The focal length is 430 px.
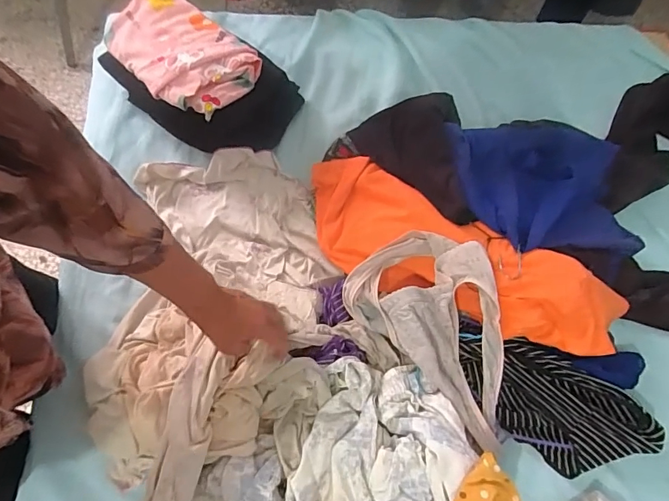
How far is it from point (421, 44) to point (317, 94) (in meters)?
0.24

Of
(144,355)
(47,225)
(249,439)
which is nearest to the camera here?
(47,225)

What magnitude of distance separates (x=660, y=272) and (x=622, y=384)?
0.25 metres

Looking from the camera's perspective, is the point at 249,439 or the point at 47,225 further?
the point at 249,439

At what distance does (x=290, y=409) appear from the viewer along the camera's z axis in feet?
2.06

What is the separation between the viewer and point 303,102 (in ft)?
2.76

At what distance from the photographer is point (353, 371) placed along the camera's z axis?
61.5cm

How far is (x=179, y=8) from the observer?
29.15 inches

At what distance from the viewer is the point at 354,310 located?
0.65 m

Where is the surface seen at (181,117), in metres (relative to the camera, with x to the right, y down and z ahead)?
(-0.277, -0.240, 0.779)

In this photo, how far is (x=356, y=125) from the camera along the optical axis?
0.82 metres

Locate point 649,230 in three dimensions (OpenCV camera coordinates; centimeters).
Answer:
(55.0, -3.6, 75.2)

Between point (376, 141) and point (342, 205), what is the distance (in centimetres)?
13.5

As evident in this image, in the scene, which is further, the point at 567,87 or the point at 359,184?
the point at 567,87

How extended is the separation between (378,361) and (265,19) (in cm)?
77.0

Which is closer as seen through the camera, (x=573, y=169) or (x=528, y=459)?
(x=528, y=459)

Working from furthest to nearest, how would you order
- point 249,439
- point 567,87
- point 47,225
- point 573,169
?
1. point 567,87
2. point 573,169
3. point 249,439
4. point 47,225

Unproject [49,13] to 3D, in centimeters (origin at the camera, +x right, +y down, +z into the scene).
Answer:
(-101.1, -84.2, 153.0)

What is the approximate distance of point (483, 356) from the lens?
64.9 centimetres

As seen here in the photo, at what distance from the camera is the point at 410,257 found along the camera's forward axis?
69.1cm

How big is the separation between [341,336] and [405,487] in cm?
21.0

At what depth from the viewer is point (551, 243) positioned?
0.67 meters

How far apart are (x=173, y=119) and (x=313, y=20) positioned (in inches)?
15.04
